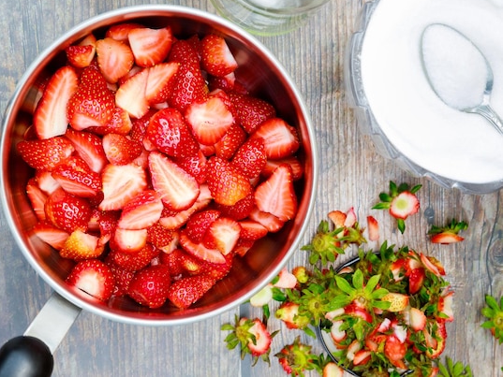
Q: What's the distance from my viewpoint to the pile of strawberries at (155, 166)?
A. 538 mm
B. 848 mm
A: A
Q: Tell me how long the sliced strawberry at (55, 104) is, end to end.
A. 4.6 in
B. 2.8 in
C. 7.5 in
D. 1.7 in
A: D
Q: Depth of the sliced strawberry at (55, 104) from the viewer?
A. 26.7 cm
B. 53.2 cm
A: B
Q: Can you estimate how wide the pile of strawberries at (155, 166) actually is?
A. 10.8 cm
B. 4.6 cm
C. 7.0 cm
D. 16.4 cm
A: D
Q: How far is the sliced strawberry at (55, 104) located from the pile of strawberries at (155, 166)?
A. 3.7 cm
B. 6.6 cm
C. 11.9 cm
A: B
